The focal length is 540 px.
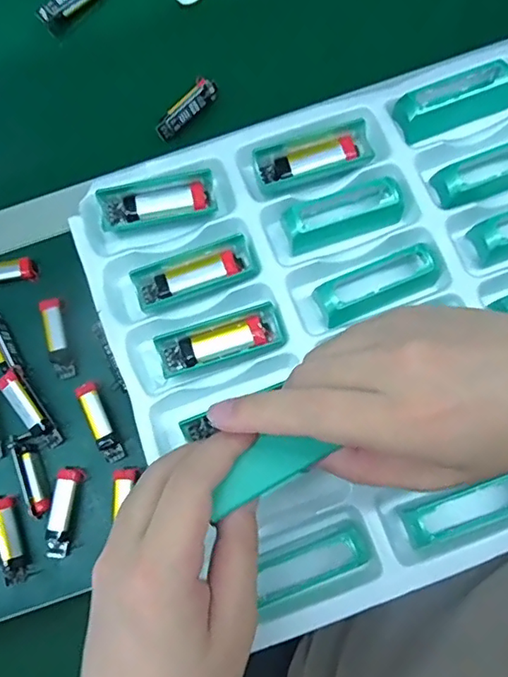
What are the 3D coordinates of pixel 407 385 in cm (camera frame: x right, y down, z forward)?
(6.1, 1.9, 21.5)

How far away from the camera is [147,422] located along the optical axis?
333 millimetres

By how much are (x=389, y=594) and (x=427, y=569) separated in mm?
27

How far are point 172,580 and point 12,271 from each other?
35.1cm

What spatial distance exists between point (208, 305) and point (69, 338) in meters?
0.165

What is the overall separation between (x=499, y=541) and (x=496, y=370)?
149 mm

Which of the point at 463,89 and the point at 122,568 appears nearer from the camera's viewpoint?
the point at 122,568

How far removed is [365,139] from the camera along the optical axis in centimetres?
38.7

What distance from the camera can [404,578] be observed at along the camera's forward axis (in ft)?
1.007

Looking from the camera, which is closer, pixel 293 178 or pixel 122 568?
pixel 122 568

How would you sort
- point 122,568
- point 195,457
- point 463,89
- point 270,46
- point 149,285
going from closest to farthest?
point 122,568 < point 195,457 < point 149,285 < point 463,89 < point 270,46

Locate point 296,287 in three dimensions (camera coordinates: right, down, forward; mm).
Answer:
(29, -34, 371)

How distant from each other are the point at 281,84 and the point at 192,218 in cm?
80.4

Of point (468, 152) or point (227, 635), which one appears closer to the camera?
point (227, 635)

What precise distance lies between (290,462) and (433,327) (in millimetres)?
86

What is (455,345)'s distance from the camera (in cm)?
22.7

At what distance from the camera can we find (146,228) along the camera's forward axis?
37.5cm

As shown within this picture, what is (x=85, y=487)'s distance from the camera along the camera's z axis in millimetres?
428

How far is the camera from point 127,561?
20.7 centimetres

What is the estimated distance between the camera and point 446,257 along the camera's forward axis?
360mm

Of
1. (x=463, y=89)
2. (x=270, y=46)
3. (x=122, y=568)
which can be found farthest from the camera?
(x=270, y=46)

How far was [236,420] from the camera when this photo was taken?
0.732 feet

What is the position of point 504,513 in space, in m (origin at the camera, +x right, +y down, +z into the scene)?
(0.151, 0.106, 0.324)
